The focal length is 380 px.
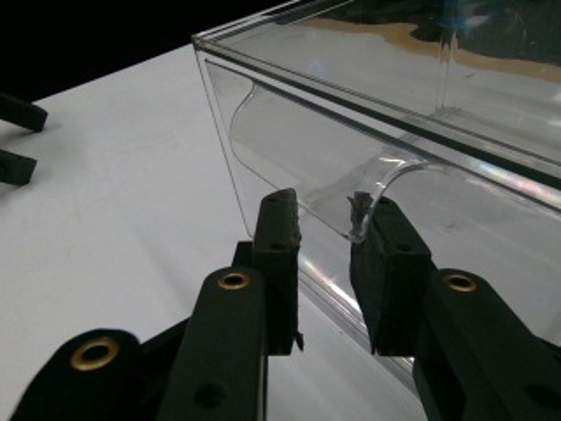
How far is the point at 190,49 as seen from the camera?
1.638ft

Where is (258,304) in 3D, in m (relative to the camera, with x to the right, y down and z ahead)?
(-0.004, 0.016, 0.065)

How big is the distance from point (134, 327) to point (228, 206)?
0.305 ft

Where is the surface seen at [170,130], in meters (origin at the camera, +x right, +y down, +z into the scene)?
(-0.097, -0.071, 0.341)

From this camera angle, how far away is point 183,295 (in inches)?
7.90

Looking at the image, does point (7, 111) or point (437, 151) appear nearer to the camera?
point (437, 151)

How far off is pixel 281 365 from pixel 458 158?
5.05 inches

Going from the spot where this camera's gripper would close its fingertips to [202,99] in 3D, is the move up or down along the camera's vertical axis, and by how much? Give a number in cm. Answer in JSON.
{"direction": "up", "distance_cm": 11.7}

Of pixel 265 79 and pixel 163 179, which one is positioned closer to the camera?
pixel 265 79

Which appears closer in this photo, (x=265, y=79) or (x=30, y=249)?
(x=265, y=79)

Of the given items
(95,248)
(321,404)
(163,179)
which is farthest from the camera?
(163,179)

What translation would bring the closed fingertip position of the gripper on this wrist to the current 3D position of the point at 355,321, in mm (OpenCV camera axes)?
(21, 44, 60)

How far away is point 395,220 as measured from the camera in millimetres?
86

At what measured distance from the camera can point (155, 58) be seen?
0.494 metres

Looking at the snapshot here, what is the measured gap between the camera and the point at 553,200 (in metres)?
0.060

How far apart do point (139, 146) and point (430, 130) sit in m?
0.303

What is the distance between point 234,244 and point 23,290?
4.84 inches

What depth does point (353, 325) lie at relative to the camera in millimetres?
171

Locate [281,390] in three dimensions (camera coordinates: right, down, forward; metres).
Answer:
(0.001, 0.074, 0.156)

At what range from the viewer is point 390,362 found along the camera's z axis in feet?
0.517

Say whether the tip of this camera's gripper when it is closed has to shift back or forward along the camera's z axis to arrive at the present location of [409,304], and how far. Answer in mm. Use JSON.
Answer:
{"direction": "back", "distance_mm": 35}

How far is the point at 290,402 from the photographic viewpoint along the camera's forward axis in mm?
152

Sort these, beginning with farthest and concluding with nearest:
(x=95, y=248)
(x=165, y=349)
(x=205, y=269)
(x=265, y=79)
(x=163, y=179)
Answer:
(x=163, y=179), (x=95, y=248), (x=205, y=269), (x=265, y=79), (x=165, y=349)

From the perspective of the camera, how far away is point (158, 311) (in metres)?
0.196

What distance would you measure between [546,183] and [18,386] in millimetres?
217

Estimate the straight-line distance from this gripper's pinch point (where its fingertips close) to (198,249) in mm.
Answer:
129

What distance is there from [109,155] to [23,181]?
0.215 feet
